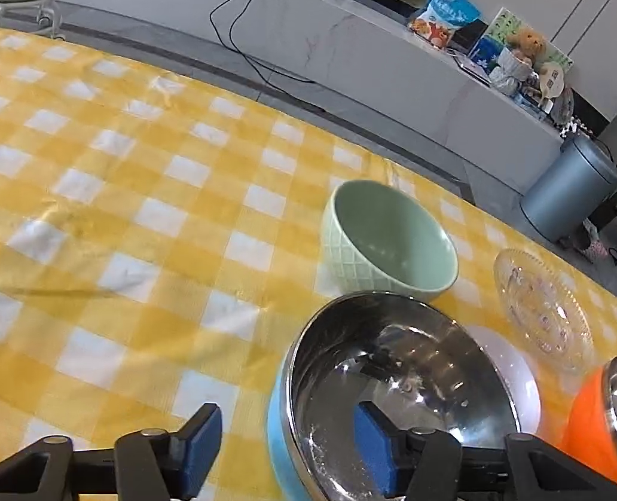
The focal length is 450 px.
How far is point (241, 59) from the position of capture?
4.709 ft

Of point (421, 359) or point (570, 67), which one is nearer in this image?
point (421, 359)

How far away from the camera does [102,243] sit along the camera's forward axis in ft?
0.80

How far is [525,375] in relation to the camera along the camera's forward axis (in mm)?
309

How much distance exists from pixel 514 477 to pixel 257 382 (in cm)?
17.1

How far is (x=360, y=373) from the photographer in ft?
0.67

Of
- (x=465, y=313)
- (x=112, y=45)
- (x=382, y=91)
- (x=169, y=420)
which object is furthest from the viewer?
(x=382, y=91)

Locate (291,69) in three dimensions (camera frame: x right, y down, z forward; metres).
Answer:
(-0.054, -0.646, 1.491)

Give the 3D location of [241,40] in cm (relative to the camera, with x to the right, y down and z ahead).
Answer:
(-22.4, -74.1, 143.2)

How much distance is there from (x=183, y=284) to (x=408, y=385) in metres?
0.14

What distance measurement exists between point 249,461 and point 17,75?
375 millimetres

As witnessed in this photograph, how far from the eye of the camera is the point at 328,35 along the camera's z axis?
1399 mm

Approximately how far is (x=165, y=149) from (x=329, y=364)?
0.22m

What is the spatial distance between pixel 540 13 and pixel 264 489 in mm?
1877

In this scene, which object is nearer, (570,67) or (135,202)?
(135,202)

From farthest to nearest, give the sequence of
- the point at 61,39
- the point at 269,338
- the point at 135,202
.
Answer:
1. the point at 61,39
2. the point at 135,202
3. the point at 269,338

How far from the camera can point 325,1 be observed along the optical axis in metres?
1.32

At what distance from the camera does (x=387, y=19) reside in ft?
4.82

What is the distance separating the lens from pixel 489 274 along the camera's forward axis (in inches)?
15.92

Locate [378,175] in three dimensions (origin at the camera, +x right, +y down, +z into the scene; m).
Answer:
(0.068, -0.074, 0.429)

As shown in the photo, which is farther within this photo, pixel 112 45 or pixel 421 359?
pixel 112 45

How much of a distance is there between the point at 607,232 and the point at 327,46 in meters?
1.71

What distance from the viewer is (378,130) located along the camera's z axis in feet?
4.81
